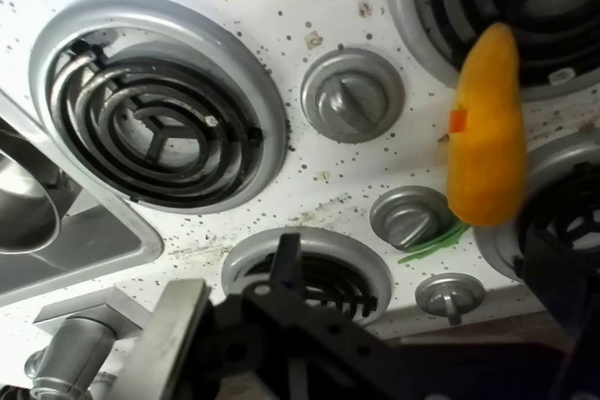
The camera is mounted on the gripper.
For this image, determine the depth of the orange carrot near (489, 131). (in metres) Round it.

0.18 metres

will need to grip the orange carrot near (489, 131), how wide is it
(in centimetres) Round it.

3 centimetres

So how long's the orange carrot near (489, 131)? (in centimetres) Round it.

10 centimetres

